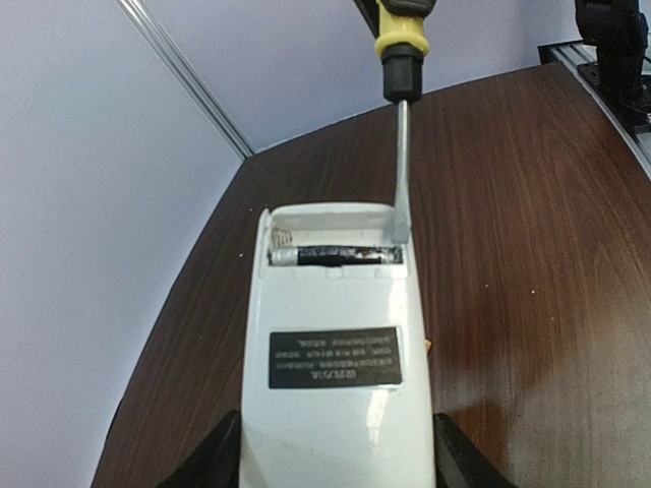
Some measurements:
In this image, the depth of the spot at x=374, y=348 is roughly 9.2 cm.
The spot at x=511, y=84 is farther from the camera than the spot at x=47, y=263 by 6.6 cm.
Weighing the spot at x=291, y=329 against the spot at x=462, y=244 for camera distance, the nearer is the spot at x=291, y=329.
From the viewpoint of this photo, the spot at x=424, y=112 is 52.4 cm away.
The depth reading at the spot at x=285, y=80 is 66.2 cm.
